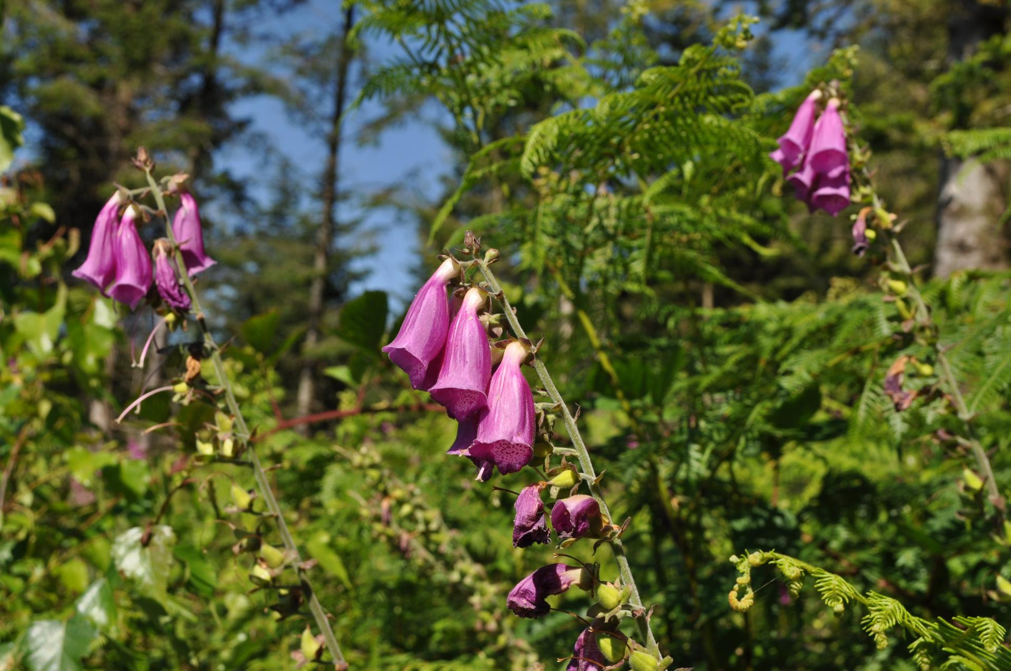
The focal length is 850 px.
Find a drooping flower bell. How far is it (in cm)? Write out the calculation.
Location: (506, 416)
Edges: (502, 473), (515, 342)
Span in pixels = √((515 − 502)² + (473 − 342)²) = 132 px
Actual span ≈ 4.9 cm
Distance from the camera = focal length × actual span ÷ span in pixels = 850 × 4.9 ÷ 132 = 31.6 cm
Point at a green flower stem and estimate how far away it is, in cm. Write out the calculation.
Location: (581, 459)
Edges: (480, 259), (659, 656)
Span in pixels = √((659 − 480)² + (656 − 259)²) = 435 px
Actual span ≈ 15.7 cm
Distance from the camera = focal length × actual span ÷ span in pixels = 850 × 15.7 ÷ 435 = 30.7 cm
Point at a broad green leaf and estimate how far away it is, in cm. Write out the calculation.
Location: (146, 558)
Edges: (136, 526), (159, 600)
Span in pixels = √((159 − 136)² + (600 − 526)²) = 77 px
Actual span ≈ 4.3 cm
Distance from the camera = focal length × actual span ÷ span in pixels = 850 × 4.3 ÷ 77 = 47.5 cm
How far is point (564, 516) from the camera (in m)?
0.292
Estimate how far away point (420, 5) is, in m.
0.624
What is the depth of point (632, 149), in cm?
57.4
